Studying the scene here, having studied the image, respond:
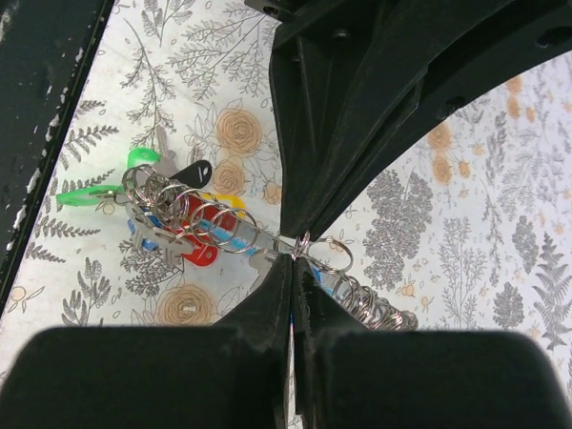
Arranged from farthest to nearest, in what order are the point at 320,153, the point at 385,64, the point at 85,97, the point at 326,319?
the point at 85,97 > the point at 320,153 > the point at 385,64 > the point at 326,319

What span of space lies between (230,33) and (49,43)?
131 mm

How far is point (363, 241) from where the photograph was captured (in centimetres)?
35.2

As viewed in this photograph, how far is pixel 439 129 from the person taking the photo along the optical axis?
415mm

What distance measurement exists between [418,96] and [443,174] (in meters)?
0.32

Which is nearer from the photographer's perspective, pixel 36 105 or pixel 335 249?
pixel 36 105

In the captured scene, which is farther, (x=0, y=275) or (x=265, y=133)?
(x=265, y=133)

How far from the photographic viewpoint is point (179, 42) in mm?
289

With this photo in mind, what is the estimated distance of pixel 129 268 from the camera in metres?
0.26

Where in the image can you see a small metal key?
(262,264)

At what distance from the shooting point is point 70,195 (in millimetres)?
241

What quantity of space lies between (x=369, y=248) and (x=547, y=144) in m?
0.36

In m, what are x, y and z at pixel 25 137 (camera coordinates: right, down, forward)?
(-0.164, -0.048, 0.237)

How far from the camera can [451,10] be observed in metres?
0.09

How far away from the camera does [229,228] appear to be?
7.17 inches

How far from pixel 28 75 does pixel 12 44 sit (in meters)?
0.02

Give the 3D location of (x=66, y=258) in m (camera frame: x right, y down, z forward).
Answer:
(-0.141, 0.029, 0.241)

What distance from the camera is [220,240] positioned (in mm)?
185
